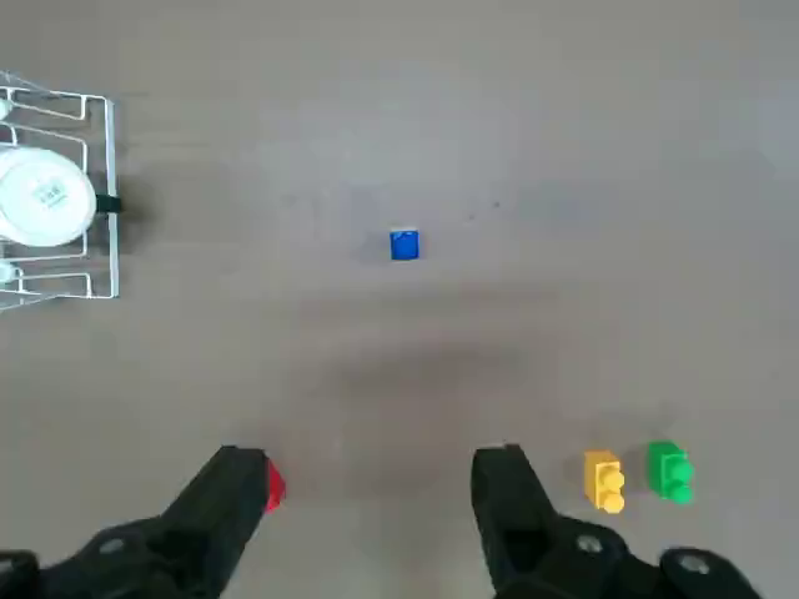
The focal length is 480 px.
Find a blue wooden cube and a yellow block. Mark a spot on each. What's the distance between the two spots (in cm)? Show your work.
Blue wooden cube: pixel (405, 245), depth ≈ 53.2 cm
Yellow block: pixel (604, 483), depth ≈ 59.5 cm
Gap across the image ≈ 38.0 cm
Depth gap = 59.5 - 53.2 = 6.3 cm
Straight-line distance = √(gap across the image² + depth gap²) = √(38.0² + 6.3²) = 38.5 cm
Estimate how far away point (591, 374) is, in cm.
62.0
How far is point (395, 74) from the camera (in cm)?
55.0
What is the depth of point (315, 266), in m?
0.582
